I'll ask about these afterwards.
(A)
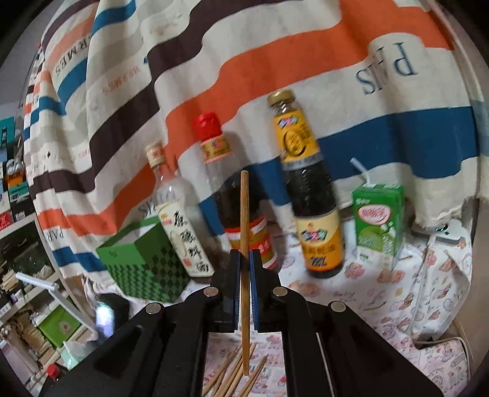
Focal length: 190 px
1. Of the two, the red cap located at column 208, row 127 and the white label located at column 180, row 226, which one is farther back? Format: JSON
{"result": "white label"}
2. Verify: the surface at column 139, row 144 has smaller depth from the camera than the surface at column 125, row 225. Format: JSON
{"result": true}
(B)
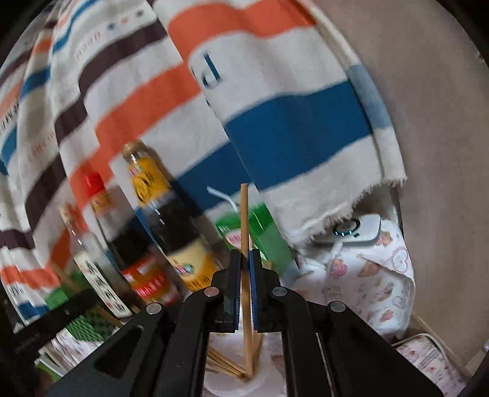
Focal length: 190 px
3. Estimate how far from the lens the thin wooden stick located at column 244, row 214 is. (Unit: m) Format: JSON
{"result_m": 0.139}
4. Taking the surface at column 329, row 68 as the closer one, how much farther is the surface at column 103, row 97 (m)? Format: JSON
{"result_m": 0.041}
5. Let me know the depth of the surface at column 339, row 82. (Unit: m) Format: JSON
{"result_m": 0.143}
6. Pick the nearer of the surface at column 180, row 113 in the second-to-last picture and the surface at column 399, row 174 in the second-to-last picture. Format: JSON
{"result": "surface at column 399, row 174 in the second-to-last picture"}
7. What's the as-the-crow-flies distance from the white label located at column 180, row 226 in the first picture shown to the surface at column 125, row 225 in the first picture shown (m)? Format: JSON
{"result_m": 0.231}
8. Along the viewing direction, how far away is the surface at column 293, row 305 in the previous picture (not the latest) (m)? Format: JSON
{"result_m": 0.068}
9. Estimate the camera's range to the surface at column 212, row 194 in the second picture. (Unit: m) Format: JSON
{"result_m": 0.250}
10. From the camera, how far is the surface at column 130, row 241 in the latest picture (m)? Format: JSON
{"result_m": 0.240}
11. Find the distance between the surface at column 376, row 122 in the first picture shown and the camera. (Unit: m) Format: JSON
{"result_m": 0.183}
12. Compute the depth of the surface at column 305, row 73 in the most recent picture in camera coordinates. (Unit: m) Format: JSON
{"result_m": 0.140}
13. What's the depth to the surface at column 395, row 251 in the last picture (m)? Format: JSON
{"result_m": 0.181}
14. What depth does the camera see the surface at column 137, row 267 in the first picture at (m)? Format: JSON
{"result_m": 0.269}
